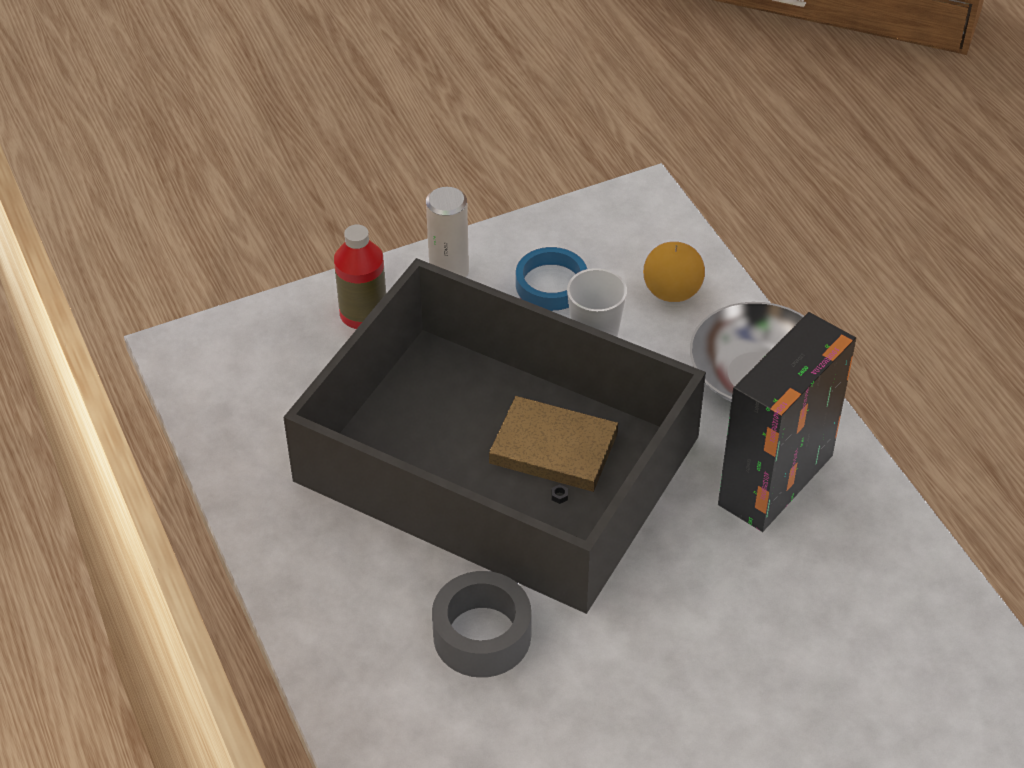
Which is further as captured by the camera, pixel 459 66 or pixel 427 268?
pixel 459 66

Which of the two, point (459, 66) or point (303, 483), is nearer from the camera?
point (303, 483)

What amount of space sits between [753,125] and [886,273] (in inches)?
19.05

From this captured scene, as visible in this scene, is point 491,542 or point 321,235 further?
point 321,235

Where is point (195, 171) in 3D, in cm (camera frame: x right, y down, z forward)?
(-63.9, -42.9, 370.1)

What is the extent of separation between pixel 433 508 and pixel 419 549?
0.074m

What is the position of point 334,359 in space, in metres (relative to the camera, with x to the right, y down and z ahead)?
(-0.212, -0.029, 2.186)

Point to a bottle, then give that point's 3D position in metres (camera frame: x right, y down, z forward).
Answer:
(358,276), at (-0.193, -0.135, 2.309)

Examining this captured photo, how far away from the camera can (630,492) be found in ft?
6.762

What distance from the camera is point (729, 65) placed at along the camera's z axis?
12.864 feet

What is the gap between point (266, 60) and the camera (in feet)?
12.916

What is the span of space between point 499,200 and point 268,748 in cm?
128.5

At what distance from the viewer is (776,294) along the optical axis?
3467mm

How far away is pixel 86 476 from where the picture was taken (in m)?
1.881

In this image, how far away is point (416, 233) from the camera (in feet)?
11.745

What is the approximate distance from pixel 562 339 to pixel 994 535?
46.07 inches

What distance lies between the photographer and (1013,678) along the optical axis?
202.8 cm

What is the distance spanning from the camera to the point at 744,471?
83.14 inches
